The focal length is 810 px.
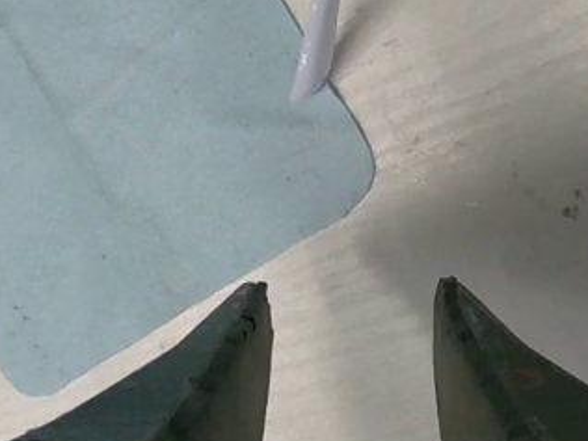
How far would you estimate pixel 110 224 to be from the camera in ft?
0.652

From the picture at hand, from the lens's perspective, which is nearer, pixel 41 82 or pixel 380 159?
pixel 380 159

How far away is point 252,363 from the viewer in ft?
0.381

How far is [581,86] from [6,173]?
14.6 centimetres

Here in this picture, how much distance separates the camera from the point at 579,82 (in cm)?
13.8

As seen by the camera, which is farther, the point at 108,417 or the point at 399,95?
the point at 399,95

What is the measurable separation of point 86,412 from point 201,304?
0.103 m

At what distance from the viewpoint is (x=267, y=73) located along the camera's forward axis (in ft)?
0.550

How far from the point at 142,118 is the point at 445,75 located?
0.074 m

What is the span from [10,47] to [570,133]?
137 millimetres

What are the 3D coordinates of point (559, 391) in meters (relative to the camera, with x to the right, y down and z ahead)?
(0.030, 0.020, 0.089)

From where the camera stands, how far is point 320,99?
163 millimetres

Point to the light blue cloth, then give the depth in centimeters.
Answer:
(51, 71), 19.6 centimeters

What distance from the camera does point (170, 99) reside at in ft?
0.594

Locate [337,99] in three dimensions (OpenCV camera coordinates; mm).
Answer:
(9, -25, 161)

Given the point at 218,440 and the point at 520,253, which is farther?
the point at 520,253

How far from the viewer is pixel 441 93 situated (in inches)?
5.93

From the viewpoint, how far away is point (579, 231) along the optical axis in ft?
0.473
